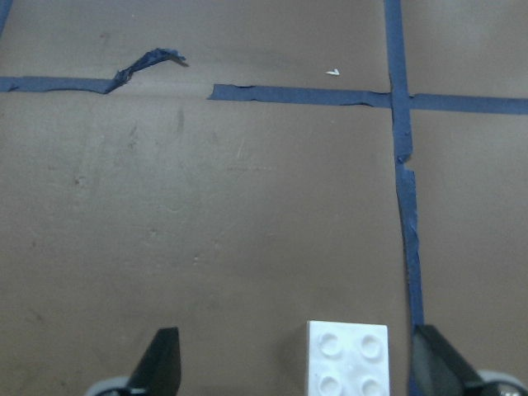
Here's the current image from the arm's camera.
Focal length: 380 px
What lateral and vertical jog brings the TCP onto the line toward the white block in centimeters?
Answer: Right: 2.1 centimetres / down: 0.4 centimetres
